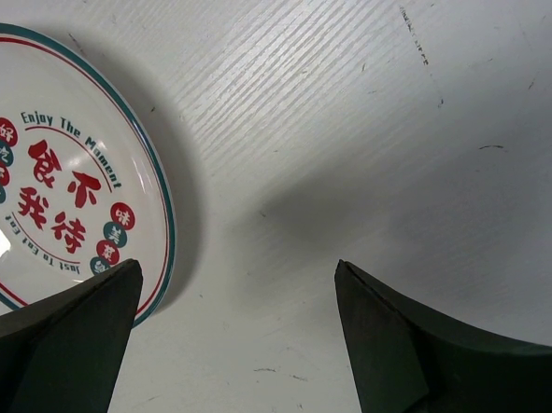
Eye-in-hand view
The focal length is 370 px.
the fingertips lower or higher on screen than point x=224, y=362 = Higher.
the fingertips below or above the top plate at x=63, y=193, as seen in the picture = Below.
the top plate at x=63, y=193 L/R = Left.
